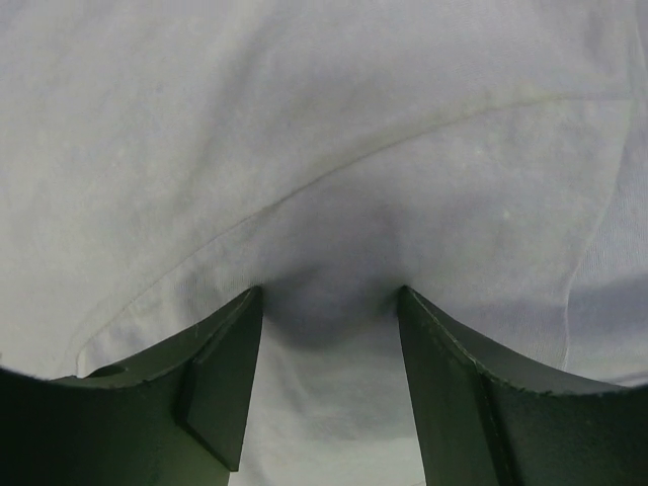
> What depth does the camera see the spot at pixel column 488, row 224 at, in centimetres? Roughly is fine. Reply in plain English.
The z-distance from the camera to the spot at pixel column 488, row 224 is 14 cm.
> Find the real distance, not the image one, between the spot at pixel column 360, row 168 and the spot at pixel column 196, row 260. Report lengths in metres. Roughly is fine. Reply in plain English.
In the real scene, the spot at pixel column 360, row 168 and the spot at pixel column 196, row 260 are separated by 0.07 m, point to point.
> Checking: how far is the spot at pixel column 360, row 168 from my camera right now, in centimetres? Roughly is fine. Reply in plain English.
The z-distance from the camera to the spot at pixel column 360, row 168 is 14 cm.
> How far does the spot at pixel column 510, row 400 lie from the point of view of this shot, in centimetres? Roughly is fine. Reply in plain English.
The spot at pixel column 510, row 400 lies at roughly 6 cm from the camera.
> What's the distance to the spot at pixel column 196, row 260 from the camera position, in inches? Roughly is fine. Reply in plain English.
The spot at pixel column 196, row 260 appears at a camera distance of 6 in.
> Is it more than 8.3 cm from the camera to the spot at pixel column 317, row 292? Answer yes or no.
Yes
